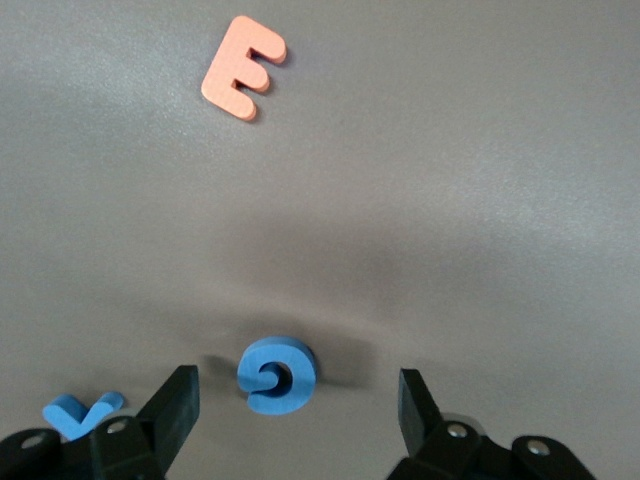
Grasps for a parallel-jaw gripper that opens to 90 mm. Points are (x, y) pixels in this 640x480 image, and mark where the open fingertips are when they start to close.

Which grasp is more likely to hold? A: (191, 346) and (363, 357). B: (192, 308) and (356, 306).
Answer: A

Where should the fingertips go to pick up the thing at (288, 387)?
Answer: [[213, 364], [338, 380]]

